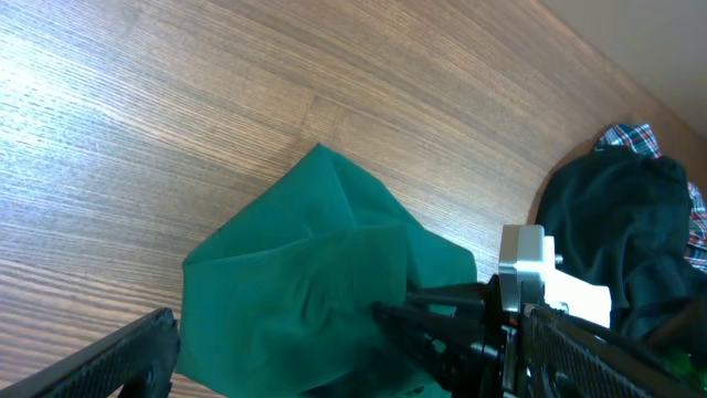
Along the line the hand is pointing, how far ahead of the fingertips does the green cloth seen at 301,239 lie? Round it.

approx. 8 inches

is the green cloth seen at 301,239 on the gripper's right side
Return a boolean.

false

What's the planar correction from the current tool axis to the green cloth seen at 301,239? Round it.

2 inches to the left, 4 inches down

